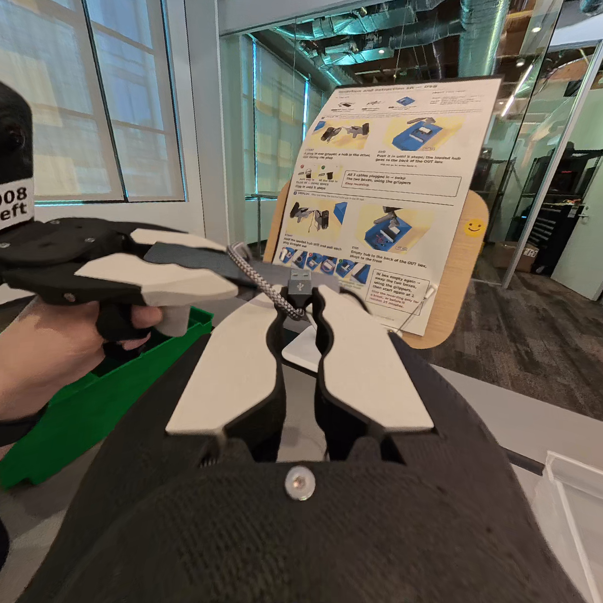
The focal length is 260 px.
[request] How far from the camera would you say the green bin seen at column 95, row 394 is? Answer in mm. No need to be exact.
[reply] 315 millimetres
[request] Estimate the distance between the camera and the grey plug seen at column 300, row 287. Answer in mm. No need to be exact.
[reply] 135 millimetres
[request] How far does the point at column 2, row 491 lie from the point of view of this shot? Answer in mm. No need to be exact.
[reply] 289 millimetres
[request] From this vantage point, how far off is the yellow smiley sticker seen at column 474, row 227? Answer in mm. No need to be exact.
[reply] 352 millimetres
[request] When you look at this picture and think about how far things are from the camera, which would you say is nearer, the hub seen at column 202, row 259 or the printed instruction sheet seen at column 382, row 201?
[reply] the hub
